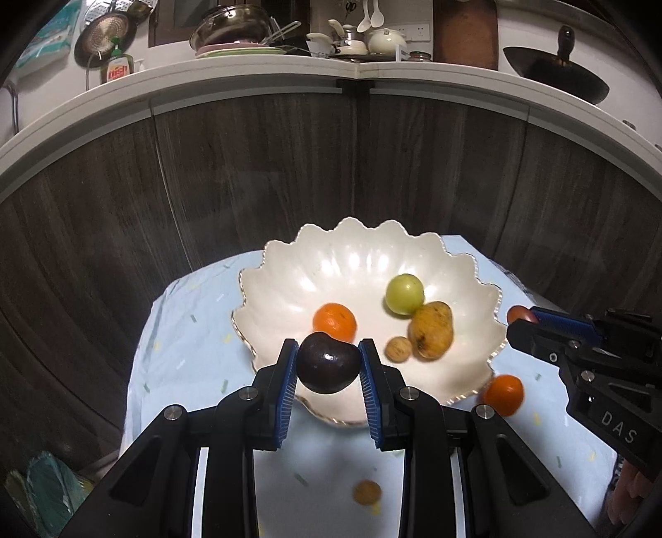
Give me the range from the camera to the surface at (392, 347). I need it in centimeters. 24.0 centimeters.
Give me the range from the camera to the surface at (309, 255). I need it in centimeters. 33.3 centimeters.
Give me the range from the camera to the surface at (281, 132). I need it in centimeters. 41.4 centimeters.
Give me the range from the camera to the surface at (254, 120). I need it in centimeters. 36.5 centimeters.
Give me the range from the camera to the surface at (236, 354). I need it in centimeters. 25.9 centimeters.
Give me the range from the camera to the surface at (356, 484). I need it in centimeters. 15.9 centimeters.
